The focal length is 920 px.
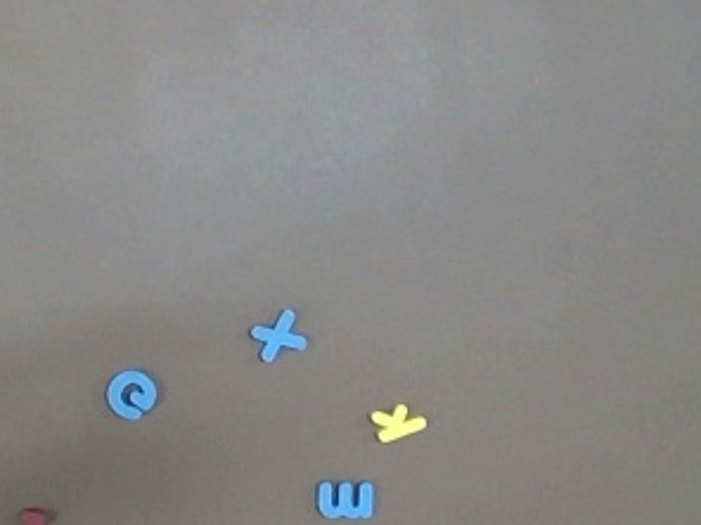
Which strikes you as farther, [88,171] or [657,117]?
[657,117]

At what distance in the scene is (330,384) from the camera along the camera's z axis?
629mm

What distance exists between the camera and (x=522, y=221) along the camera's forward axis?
647mm

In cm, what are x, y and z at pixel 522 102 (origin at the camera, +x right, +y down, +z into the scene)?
(11.5, -10.9, 64.2)

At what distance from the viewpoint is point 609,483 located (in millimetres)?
670

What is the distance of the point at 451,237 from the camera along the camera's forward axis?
25.13 inches

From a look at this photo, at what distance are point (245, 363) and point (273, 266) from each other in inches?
2.68

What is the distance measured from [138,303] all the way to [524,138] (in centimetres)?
28.5

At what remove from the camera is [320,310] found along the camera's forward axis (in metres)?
0.62

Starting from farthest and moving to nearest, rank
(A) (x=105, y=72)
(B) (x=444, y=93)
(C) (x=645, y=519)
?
1. (C) (x=645, y=519)
2. (B) (x=444, y=93)
3. (A) (x=105, y=72)

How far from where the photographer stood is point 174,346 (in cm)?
60.7

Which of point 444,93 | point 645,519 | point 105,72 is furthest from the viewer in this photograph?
point 645,519

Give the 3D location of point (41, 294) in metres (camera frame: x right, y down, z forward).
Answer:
(-0.205, 0.022, 0.588)

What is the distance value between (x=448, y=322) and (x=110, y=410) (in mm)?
236

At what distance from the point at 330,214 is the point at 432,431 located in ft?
0.54

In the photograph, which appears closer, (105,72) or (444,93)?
(105,72)

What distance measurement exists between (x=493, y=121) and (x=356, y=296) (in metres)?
0.15

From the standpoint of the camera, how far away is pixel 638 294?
26.21 inches

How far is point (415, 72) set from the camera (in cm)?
62.7

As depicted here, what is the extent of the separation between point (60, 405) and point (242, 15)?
28.8cm

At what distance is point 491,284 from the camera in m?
0.65

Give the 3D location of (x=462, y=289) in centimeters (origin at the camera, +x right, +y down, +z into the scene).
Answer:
(7.4, 1.8, 64.2)

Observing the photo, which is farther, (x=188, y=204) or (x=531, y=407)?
(x=531, y=407)
